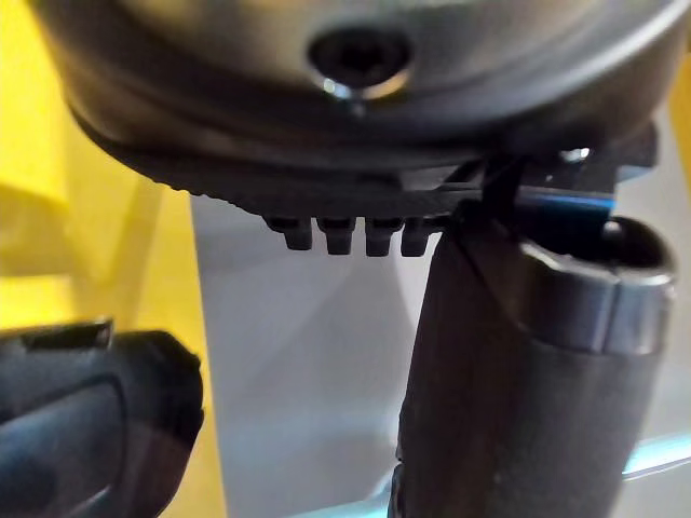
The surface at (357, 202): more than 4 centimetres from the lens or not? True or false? true
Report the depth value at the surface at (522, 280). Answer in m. 0.050
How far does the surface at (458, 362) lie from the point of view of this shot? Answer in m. 0.063
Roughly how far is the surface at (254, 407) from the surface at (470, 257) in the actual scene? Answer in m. 0.134
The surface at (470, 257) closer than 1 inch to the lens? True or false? false
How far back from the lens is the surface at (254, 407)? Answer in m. 0.153
